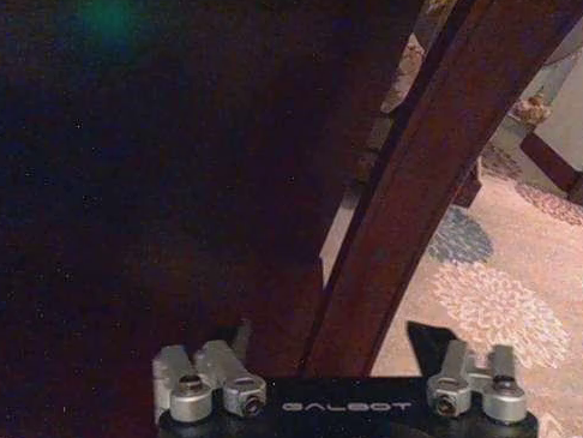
Q: Tell me the distance between the camera and pixel 168,276.
A: 0.753 meters
Q: Report the depth value at the curved table leg at 433,177.
A: 0.377 meters
Q: Where along the depth axis is pixel 73,424, counting from the camera?
A: 0.531 meters
Q: Which is the closer of the two, pixel 298,304 or pixel 485,267?
A: pixel 298,304
Q: What is the true 3D distance from the curved table leg at 433,177 to pixel 298,304?
A: 0.466 meters
Q: Of pixel 296,330 and pixel 30,359, which has the smaller depth?
A: pixel 30,359
Q: Can you tell how far pixel 335,178 is from the camera?
A: 0.766 meters
Q: What's the distance between pixel 73,424 and pixel 485,267?
A: 1.004 meters
